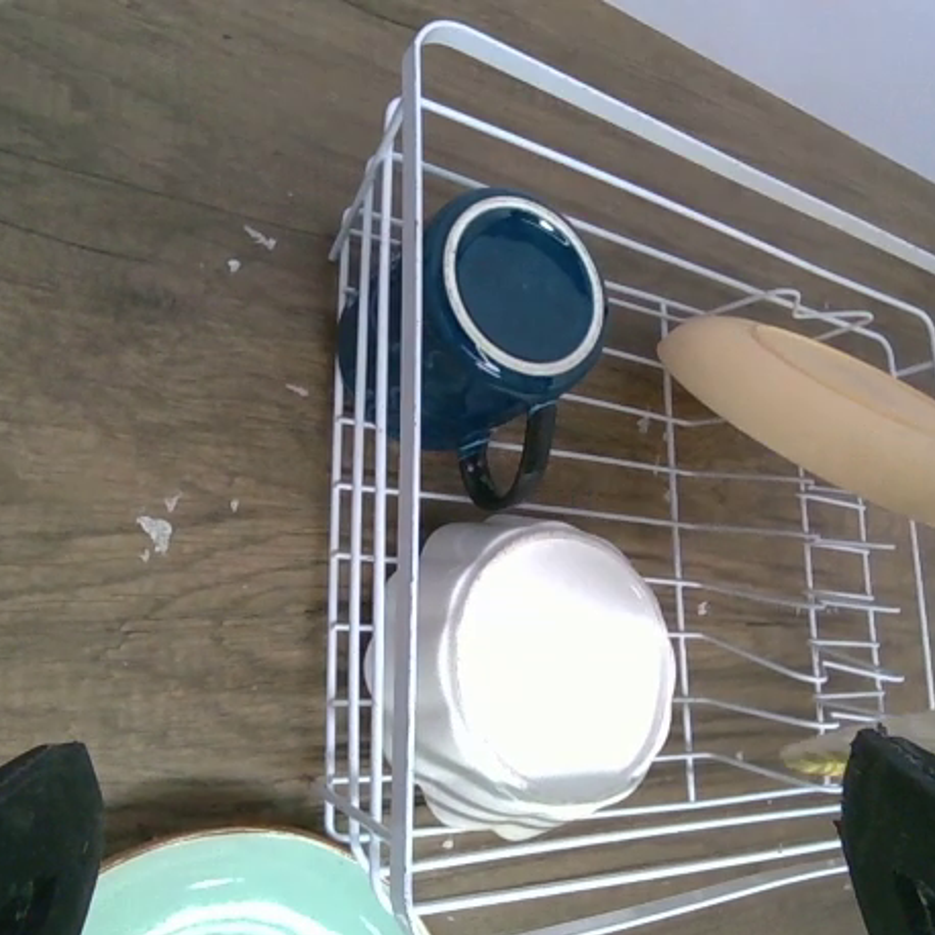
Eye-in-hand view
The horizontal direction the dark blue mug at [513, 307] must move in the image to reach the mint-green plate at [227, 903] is left.
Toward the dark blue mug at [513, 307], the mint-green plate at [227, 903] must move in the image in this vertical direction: up.
